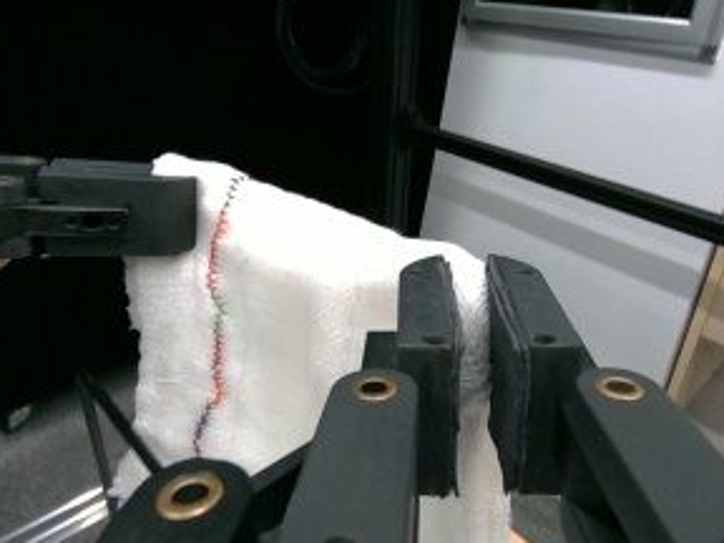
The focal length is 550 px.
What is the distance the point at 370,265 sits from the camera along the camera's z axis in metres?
0.135

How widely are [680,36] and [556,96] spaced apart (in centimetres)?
30.2

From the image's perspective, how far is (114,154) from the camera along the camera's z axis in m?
1.152

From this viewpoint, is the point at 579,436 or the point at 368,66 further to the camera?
the point at 368,66

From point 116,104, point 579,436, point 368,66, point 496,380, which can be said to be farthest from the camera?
point 368,66

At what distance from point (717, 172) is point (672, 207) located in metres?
0.292

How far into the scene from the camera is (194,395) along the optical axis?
191 mm

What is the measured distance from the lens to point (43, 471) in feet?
4.377

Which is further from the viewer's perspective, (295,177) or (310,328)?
(295,177)

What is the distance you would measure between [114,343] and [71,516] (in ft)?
1.323

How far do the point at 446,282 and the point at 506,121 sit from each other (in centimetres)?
139.4

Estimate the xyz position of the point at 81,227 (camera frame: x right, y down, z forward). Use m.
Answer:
(-0.077, -0.012, 0.159)

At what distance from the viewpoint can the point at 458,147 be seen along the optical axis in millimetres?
1189

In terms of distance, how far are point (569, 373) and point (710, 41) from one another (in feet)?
3.892

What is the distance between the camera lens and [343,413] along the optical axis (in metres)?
0.064

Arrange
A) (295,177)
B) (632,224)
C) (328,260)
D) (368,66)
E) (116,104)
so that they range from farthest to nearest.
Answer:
(295,177), (368,66), (632,224), (116,104), (328,260)

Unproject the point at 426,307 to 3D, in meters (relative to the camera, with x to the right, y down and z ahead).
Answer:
(0.011, 0.006, 0.088)

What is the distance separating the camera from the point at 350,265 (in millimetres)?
140

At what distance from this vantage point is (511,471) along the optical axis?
80mm

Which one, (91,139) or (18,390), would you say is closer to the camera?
(91,139)

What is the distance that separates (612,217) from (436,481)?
1.326 metres

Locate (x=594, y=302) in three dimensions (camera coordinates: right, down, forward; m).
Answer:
(0.604, 0.082, 1.363)

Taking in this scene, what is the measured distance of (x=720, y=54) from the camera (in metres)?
0.975
